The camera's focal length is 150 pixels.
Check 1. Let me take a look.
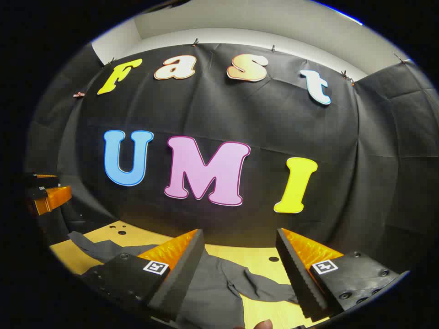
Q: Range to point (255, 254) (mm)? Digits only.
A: 590
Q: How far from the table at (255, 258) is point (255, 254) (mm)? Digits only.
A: 40
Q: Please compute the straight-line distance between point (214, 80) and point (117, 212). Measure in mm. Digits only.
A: 1006
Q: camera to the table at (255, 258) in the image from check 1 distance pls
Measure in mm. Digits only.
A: 552
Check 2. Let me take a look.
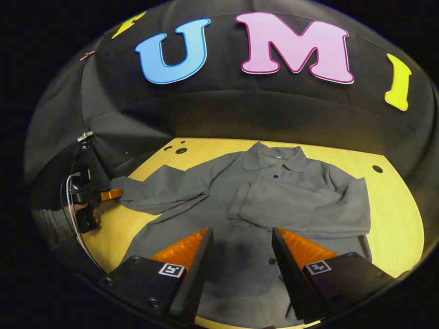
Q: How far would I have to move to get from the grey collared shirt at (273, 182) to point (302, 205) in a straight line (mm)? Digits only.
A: 108
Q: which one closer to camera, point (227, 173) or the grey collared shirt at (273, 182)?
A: grey collared shirt at (273, 182)
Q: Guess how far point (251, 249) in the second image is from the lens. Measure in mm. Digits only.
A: 229
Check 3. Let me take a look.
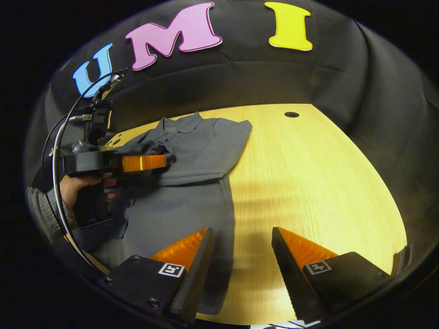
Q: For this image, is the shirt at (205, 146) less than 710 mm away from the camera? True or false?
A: true
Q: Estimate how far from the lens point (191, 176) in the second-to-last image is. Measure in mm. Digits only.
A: 447
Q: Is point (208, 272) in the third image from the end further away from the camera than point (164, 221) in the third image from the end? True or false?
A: false
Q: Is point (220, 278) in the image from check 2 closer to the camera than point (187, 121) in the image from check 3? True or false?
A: true
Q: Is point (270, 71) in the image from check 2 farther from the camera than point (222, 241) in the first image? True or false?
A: false
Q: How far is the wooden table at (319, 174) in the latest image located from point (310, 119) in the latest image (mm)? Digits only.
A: 272
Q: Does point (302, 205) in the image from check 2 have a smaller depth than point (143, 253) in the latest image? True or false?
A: false
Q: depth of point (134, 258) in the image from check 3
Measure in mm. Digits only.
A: 68
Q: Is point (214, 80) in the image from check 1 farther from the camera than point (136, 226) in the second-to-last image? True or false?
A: true
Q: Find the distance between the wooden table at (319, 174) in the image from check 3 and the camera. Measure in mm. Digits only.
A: 226
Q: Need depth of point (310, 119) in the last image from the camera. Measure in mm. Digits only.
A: 391
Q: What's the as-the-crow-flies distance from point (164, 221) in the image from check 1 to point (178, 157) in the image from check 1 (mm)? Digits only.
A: 386
